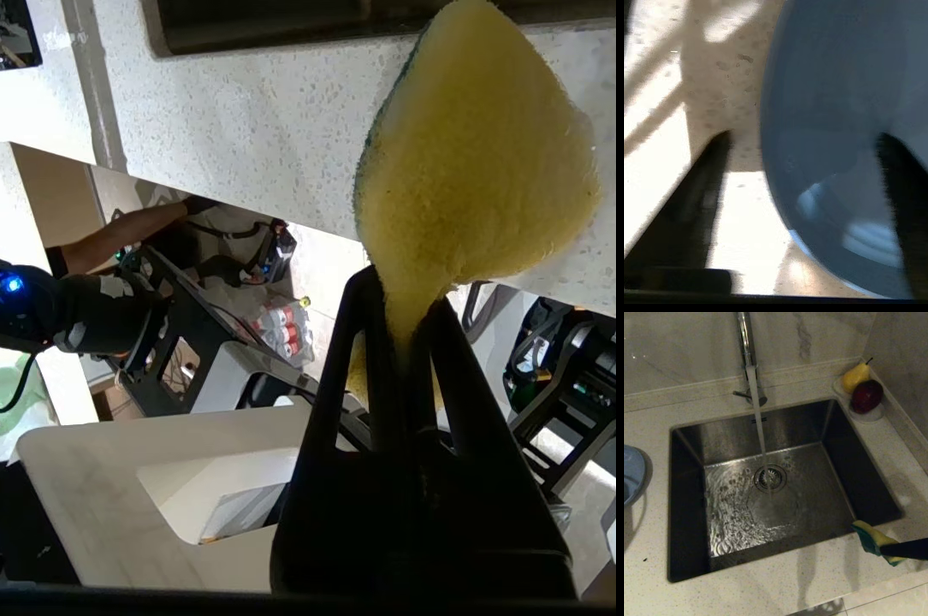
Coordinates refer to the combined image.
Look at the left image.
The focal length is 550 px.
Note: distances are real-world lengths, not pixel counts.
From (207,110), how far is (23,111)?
0.520 metres

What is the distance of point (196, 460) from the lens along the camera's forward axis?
13.50 inches

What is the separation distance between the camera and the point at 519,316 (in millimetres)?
981

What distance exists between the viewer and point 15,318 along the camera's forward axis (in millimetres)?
516

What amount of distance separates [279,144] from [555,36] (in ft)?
0.586

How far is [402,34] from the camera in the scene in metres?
0.238

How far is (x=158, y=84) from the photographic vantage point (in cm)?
42.6

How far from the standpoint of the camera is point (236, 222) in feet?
6.719

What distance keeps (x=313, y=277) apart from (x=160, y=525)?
5.142 feet

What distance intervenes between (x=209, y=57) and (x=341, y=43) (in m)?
0.127

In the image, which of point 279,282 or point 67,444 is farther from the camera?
point 279,282

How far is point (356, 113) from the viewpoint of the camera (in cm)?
26.7

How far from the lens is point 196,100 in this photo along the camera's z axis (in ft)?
1.271

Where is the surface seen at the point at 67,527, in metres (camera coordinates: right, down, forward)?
(-0.108, 0.100, 0.254)

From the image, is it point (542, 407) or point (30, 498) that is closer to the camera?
point (30, 498)

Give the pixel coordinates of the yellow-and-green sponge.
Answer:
[475,172]

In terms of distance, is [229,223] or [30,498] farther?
[229,223]

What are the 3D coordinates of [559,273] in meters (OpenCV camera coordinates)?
(0.098, -0.014, 0.208)
